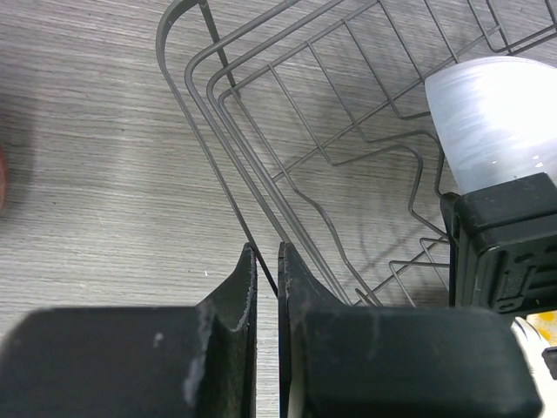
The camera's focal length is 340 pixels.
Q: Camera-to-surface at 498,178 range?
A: 15.4 centimetres
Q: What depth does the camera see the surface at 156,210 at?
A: 23.5 centimetres
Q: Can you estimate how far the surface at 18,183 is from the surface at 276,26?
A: 20.1 centimetres
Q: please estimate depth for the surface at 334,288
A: 26.2 centimetres
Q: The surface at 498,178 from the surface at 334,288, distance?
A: 14.2 centimetres
